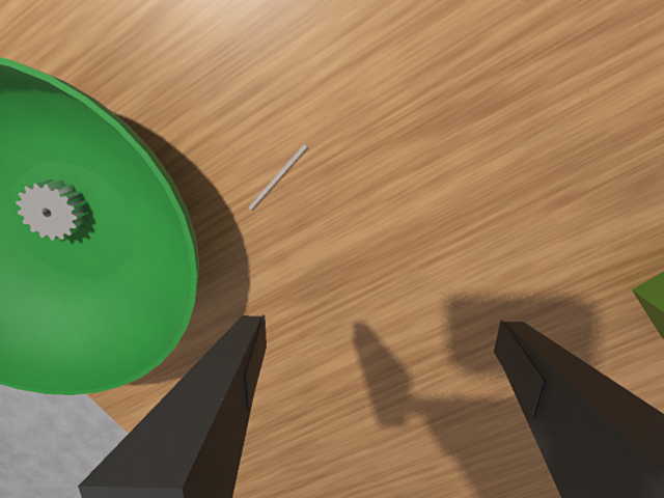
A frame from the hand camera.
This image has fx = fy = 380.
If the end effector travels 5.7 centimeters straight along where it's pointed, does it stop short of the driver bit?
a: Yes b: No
a
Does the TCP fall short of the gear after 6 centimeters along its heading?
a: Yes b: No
a
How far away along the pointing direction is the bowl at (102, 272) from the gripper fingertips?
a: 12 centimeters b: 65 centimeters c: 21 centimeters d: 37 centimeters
a
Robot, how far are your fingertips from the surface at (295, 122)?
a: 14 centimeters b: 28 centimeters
a
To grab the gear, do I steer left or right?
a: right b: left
b
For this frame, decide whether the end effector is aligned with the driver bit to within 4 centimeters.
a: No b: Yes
a
